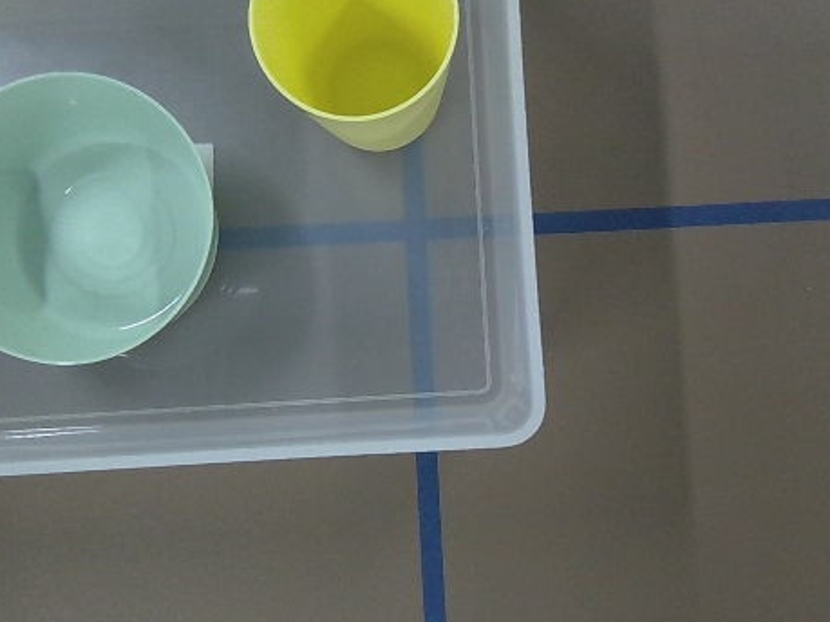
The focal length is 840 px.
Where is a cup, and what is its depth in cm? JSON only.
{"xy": [351, 0], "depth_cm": 35.4}
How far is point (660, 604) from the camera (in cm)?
38.7
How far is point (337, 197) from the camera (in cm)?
39.0
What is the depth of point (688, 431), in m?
0.390
